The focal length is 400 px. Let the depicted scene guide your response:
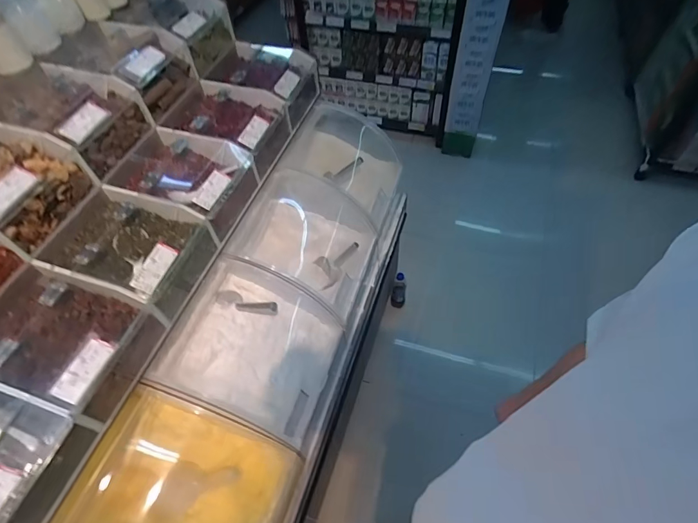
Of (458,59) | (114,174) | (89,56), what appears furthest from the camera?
(458,59)

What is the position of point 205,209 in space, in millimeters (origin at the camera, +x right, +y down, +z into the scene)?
(-288, -105, 813)

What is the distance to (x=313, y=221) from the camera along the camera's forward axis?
114.1 centimetres

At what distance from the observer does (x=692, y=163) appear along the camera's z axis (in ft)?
6.573

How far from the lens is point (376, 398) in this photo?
183.3 centimetres

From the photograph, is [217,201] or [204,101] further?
[204,101]

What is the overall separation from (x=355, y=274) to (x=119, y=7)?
0.921 meters

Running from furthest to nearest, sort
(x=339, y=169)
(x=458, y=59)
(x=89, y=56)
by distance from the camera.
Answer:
(x=458, y=59), (x=339, y=169), (x=89, y=56)

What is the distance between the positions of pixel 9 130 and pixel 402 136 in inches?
78.67

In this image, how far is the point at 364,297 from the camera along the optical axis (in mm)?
1214

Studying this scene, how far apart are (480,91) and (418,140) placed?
431 mm

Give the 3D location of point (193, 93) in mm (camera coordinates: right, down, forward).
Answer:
(-393, -424, 1022)

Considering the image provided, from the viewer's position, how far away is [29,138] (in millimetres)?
750

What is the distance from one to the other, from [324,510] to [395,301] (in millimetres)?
917

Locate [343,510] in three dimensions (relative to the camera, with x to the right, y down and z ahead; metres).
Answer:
(-0.020, 0.902, 1.467)

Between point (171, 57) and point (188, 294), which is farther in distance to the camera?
point (171, 57)

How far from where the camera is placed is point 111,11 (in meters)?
1.012

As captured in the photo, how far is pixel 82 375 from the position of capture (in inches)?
24.13

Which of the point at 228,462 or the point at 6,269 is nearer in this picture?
the point at 6,269

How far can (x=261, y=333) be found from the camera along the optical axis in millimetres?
920

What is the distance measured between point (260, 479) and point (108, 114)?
2.712 feet

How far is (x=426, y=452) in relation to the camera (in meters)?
1.719

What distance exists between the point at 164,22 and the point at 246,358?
96.5 centimetres
